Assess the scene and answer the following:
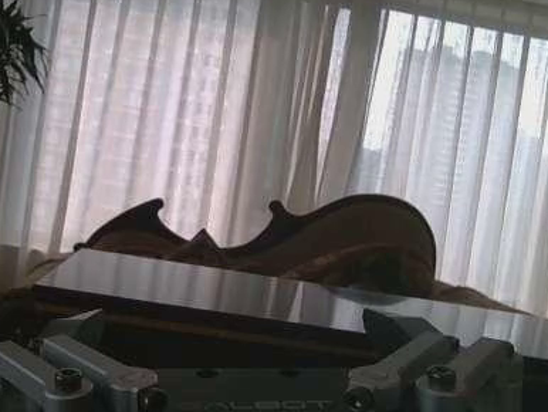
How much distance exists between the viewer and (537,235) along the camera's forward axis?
354.9 centimetres

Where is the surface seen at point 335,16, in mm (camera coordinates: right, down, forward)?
(346, -1084, 3230)

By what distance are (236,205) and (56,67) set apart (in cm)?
126.5

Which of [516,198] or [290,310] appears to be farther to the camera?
[516,198]

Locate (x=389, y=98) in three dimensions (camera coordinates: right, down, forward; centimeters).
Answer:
(66.2, -62.5, 333.4)

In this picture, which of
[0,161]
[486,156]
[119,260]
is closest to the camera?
[119,260]

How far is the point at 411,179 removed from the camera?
338.7 cm

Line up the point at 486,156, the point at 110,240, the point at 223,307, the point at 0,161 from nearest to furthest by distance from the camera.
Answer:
the point at 223,307 < the point at 110,240 < the point at 0,161 < the point at 486,156

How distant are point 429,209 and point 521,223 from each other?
1.951ft

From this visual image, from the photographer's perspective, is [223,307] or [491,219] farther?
[491,219]

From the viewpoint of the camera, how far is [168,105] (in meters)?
3.082

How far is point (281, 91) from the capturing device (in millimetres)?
3197

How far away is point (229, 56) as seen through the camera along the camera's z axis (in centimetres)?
312.2

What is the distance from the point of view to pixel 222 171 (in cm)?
316.2

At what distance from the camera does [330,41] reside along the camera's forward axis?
322.9cm

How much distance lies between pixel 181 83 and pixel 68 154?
0.740 metres

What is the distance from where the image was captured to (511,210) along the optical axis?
3507 mm

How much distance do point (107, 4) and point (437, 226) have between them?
2278 millimetres

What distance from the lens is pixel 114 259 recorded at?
1.251 metres

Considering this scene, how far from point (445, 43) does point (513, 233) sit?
1.199 metres

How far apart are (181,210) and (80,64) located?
989 millimetres

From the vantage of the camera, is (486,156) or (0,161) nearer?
(0,161)

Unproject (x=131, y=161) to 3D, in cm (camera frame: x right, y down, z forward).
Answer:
(-80.1, -25.1, 306.6)
